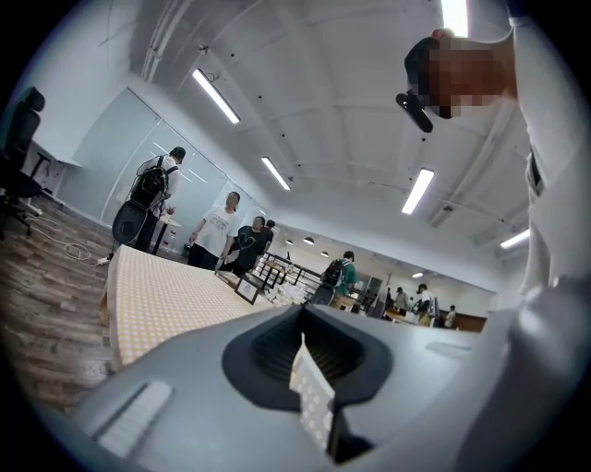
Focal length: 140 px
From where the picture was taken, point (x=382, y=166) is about 272.1 centimetres away.
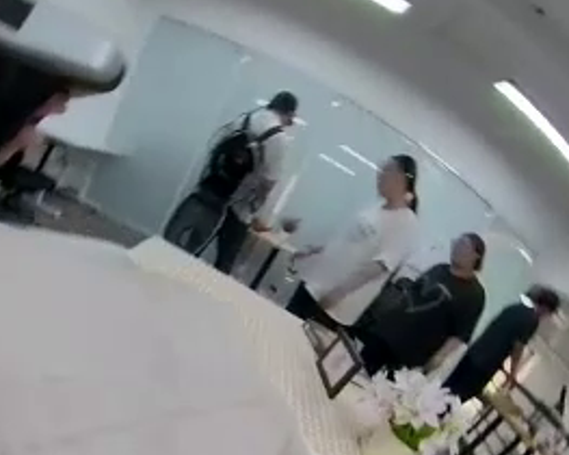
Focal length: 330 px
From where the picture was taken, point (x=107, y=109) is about 337.8 centimetres away.
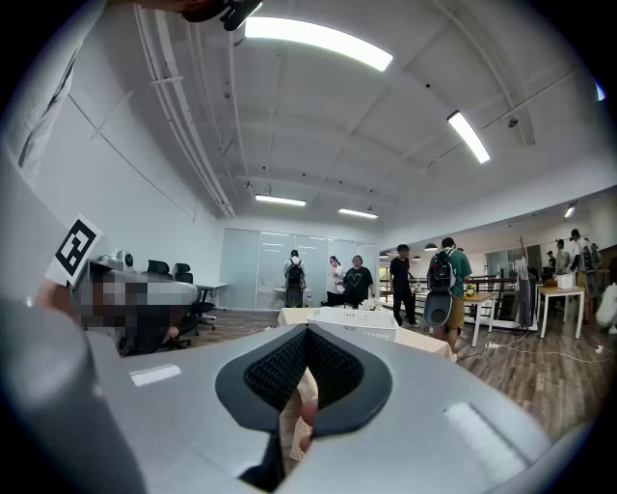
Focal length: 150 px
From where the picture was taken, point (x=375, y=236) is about 528.6 centimetres away.
